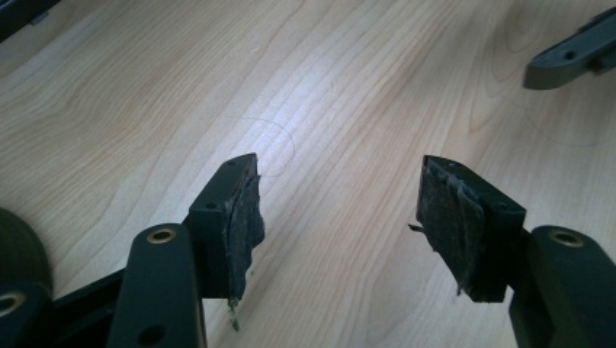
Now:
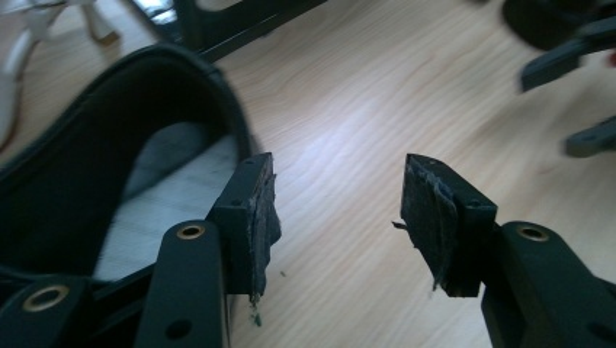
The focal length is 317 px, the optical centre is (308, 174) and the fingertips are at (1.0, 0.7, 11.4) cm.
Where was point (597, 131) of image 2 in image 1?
[578, 42]
